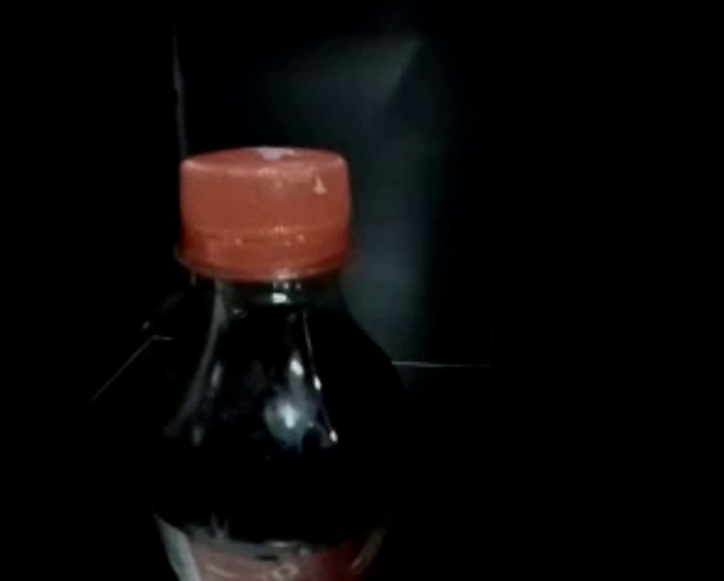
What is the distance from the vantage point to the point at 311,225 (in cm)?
8.4

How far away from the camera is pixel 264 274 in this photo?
0.08 m

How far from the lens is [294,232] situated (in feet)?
0.27

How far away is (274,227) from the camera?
0.08m
